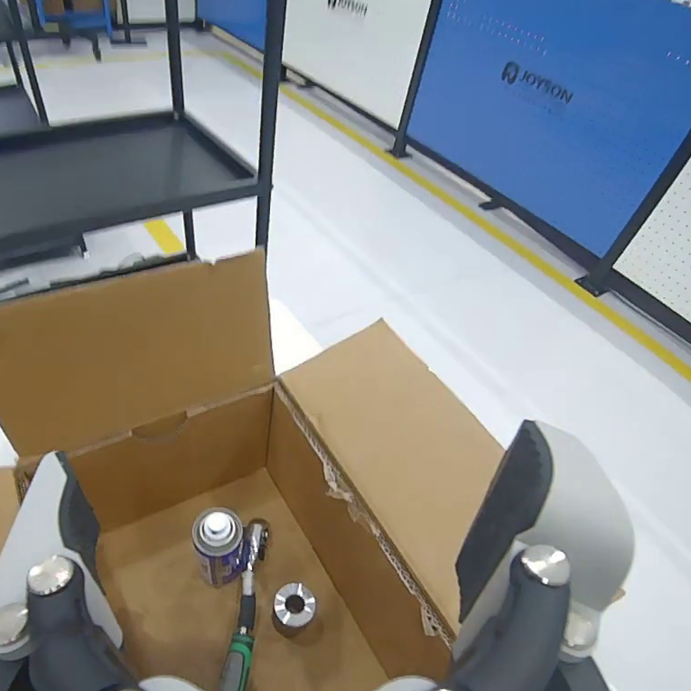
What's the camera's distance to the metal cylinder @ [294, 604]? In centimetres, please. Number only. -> 40.8
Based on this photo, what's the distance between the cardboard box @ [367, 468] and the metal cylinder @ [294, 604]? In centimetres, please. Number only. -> 15.5
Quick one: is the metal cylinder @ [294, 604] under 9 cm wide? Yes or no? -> Yes
